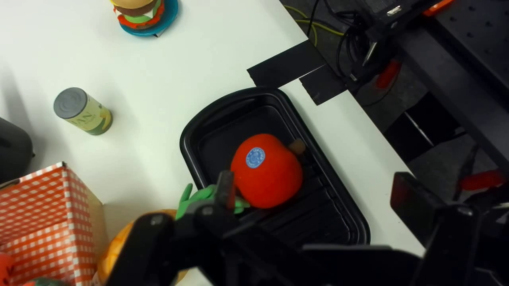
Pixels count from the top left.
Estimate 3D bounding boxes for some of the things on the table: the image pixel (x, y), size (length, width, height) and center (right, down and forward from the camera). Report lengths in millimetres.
tin can: [73, 105]; [45, 41, 61]; [-221, -38, 390] mm

